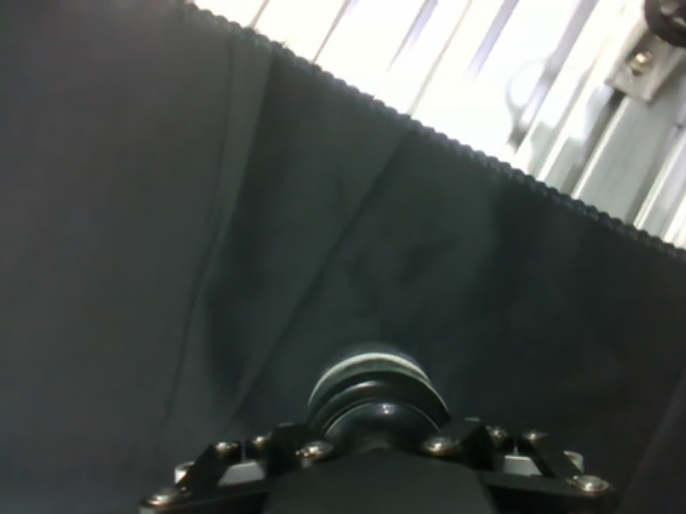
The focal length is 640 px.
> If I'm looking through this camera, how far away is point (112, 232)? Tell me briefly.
Maybe 356 mm.
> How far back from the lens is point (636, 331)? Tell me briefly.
Somewhere near 348 mm.
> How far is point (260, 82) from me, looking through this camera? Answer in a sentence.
Its depth is about 356 mm.
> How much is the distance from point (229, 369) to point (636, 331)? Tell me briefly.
Straight line: 224 mm.
